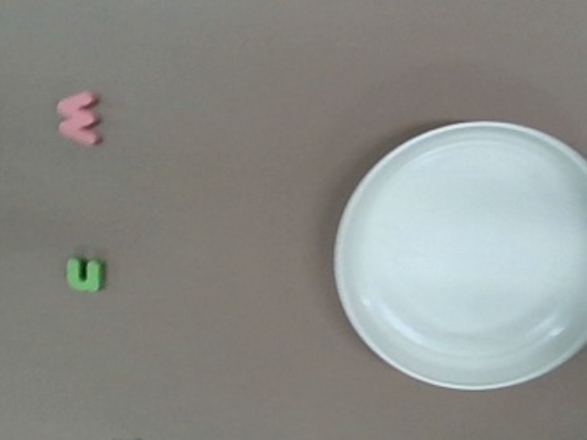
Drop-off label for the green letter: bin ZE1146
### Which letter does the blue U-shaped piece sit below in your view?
The U-shaped piece is green, not blue, and it sits below the pink letter that looks like a W or M on its side.

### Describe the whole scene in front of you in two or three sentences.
A round, pale plate sits on a plain greyish-brown surface, partly cut off by the right edge of the view. Over on the left are two small letter-shaped pieces, one pink and one green.

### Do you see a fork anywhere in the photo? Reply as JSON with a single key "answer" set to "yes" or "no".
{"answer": "no"}

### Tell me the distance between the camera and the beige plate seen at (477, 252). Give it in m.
0.482 m

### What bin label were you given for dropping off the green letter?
The green letter should go to bin ZE1146.

